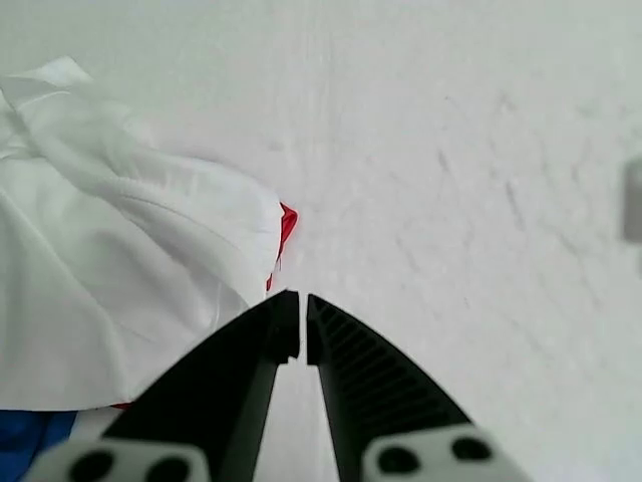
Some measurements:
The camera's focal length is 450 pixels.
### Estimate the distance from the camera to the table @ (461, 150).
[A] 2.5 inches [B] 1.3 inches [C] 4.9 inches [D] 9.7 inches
D

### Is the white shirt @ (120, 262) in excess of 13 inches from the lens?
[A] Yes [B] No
B

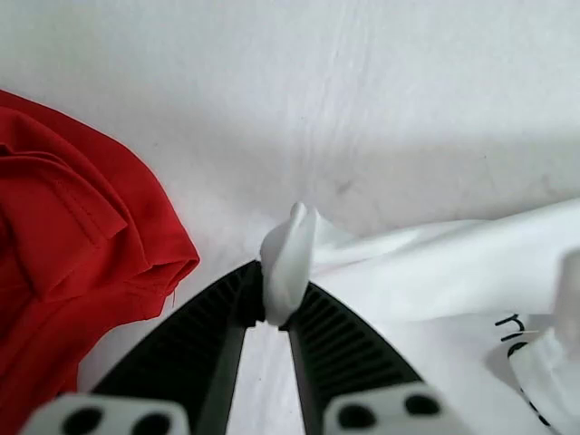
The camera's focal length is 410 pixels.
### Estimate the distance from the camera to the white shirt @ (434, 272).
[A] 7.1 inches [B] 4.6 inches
A

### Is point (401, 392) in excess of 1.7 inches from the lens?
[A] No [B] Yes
B

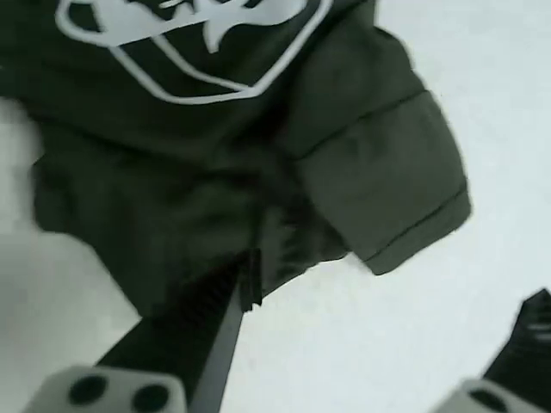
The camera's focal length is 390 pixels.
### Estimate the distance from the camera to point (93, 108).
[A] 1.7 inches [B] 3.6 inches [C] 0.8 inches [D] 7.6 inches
D

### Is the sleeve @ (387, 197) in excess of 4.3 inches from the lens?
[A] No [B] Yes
B

